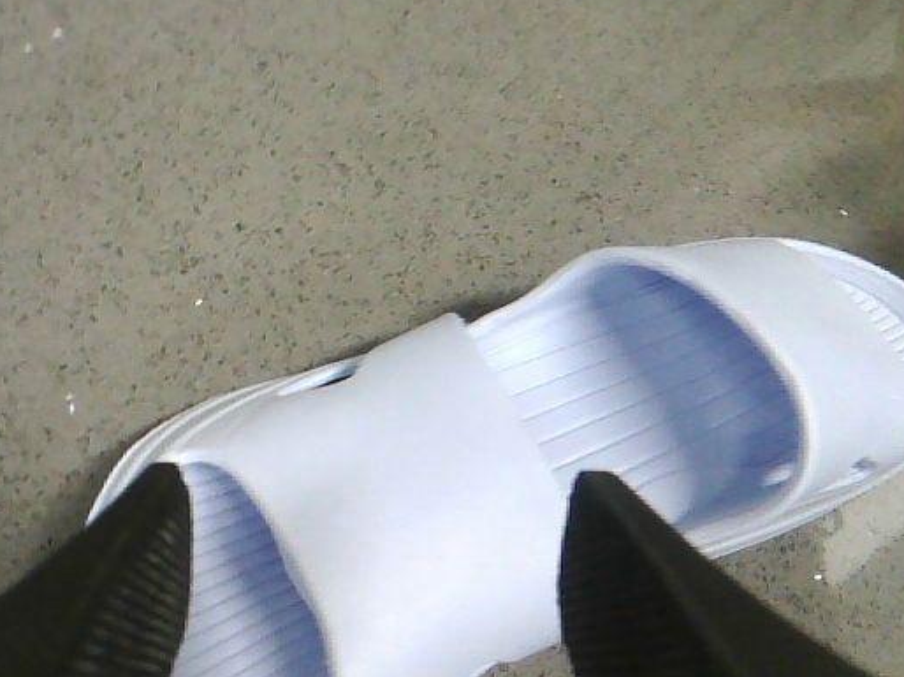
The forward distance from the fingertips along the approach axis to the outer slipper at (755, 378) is 15 centimetres.
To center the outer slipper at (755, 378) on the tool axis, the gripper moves 12 centimetres right and 5 centimetres down.
